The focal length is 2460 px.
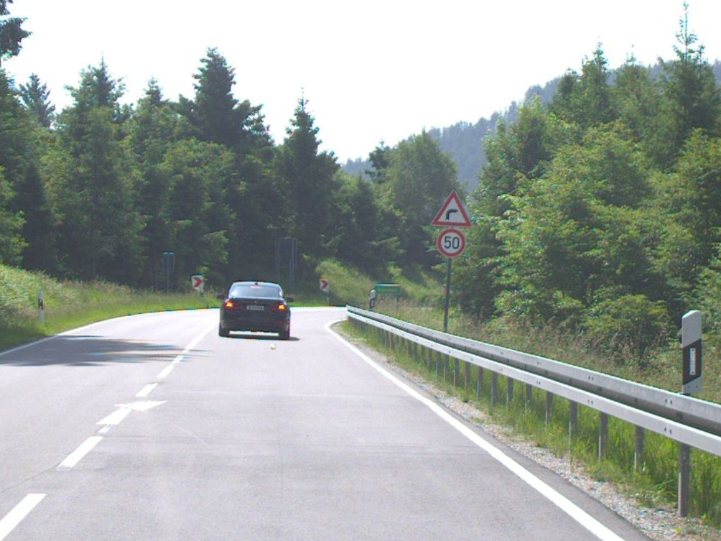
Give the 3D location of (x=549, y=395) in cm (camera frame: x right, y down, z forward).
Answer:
(203, 133, 2649)

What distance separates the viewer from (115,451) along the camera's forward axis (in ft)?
67.7

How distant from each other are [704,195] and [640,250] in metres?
1.92

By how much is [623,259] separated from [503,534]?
4427cm

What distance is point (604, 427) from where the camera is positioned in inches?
882

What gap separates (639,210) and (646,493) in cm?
3931

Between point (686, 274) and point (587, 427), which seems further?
point (686, 274)

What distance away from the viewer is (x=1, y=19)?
6777cm

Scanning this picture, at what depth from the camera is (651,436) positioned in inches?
786

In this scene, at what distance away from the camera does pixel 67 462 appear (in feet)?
64.1

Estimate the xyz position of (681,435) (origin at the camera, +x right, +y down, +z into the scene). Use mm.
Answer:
(2203, 1127, 16978)

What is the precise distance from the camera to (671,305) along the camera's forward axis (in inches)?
2141

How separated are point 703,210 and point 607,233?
323 centimetres

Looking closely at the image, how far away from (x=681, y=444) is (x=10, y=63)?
51.0 meters

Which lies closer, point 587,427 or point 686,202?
point 587,427

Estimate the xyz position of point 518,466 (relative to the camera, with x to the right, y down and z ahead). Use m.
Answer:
(1.28, 1.59, 20.08)

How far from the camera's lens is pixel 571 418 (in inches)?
946

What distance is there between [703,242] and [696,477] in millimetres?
37782

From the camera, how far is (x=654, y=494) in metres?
17.6

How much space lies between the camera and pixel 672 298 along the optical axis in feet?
180
